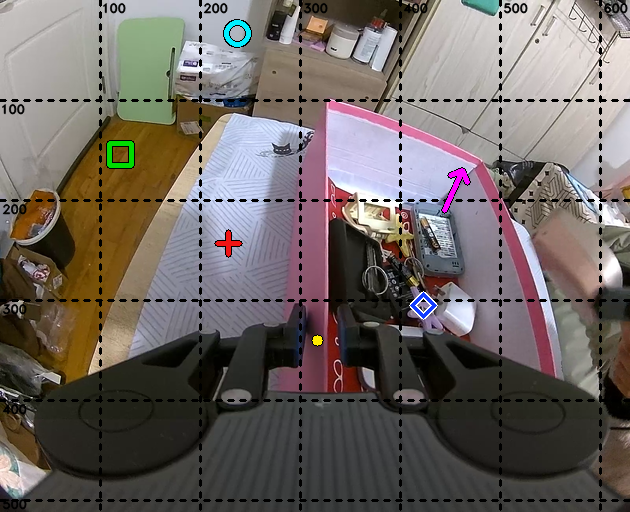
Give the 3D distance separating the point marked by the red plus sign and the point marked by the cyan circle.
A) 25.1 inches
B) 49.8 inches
B)
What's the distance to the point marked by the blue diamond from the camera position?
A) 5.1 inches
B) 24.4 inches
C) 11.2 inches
C)
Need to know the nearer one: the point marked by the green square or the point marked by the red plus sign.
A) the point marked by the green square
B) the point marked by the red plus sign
B)
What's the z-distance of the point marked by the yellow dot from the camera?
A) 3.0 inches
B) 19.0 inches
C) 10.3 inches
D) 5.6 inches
D)
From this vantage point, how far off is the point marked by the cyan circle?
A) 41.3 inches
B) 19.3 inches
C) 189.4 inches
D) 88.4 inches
A)
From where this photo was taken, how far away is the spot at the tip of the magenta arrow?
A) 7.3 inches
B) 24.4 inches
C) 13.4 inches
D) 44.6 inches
C)
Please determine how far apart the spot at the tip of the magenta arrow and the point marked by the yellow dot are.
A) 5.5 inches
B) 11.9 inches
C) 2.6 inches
B)
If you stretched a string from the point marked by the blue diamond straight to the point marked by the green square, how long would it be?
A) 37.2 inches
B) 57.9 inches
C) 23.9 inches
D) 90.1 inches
B)
